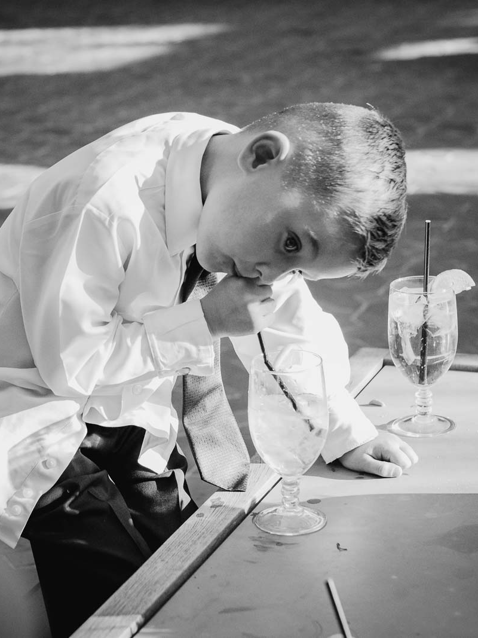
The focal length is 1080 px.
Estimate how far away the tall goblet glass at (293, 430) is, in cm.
135.4
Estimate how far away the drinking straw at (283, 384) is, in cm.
134.3
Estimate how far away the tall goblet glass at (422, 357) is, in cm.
160.6
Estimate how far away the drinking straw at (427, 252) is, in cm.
161.4
